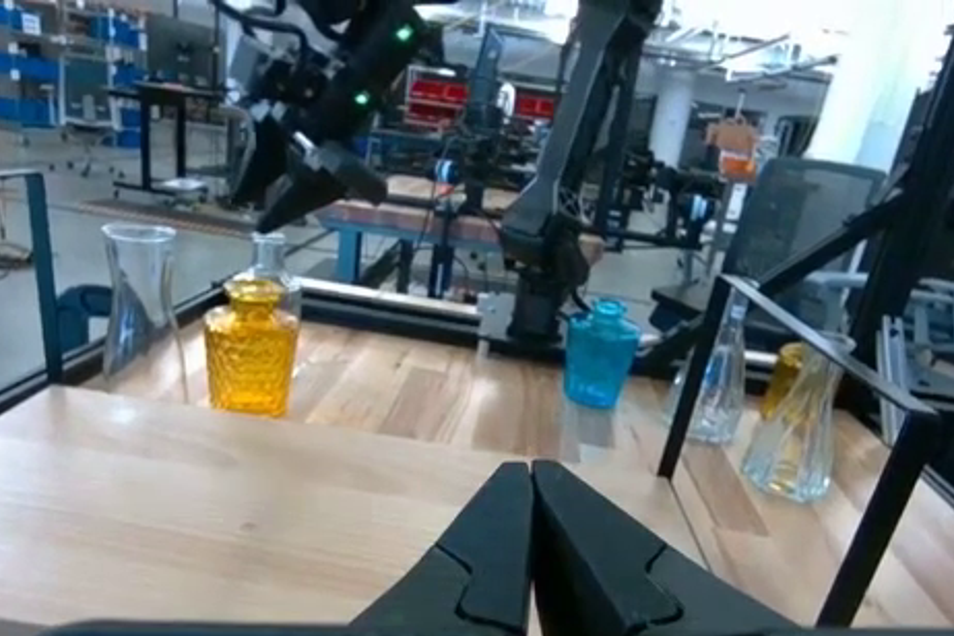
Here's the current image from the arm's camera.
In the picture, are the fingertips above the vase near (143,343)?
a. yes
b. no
b.
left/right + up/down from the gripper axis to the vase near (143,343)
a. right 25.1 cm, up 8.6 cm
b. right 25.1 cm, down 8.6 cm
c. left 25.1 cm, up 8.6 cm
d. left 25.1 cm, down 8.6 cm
d.
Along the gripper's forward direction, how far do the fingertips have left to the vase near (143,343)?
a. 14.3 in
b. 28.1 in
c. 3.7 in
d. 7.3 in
a.
